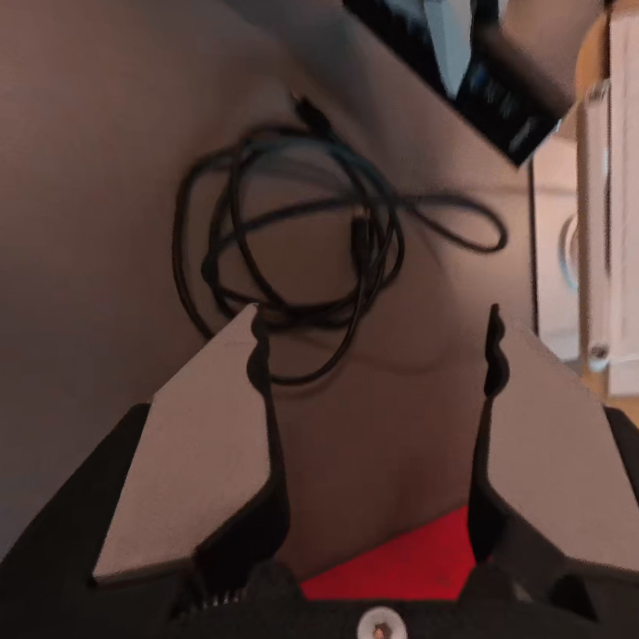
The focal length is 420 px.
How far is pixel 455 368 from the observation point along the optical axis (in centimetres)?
34.7

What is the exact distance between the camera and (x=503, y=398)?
8.7cm

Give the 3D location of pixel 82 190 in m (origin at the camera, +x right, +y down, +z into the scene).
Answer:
(-0.116, -0.064, 0.239)

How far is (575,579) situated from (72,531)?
7.5cm

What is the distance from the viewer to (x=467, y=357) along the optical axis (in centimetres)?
35.3

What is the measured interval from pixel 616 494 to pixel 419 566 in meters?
0.239

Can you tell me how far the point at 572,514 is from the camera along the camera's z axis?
61 millimetres

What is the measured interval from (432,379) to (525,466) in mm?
274

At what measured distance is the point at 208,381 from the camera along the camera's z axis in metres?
0.100

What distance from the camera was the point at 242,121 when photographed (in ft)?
0.908

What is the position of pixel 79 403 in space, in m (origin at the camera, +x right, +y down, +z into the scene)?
(-0.119, 0.045, 0.233)

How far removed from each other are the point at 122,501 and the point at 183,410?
2.2cm

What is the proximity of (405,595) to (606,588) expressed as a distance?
0.220m

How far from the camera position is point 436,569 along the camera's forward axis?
0.251m

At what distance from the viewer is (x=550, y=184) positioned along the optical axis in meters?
0.408

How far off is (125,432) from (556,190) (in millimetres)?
458

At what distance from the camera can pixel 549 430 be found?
0.076 m

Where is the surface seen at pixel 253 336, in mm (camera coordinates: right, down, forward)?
(-16, 5, 117)

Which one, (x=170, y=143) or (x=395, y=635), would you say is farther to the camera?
(x=170, y=143)
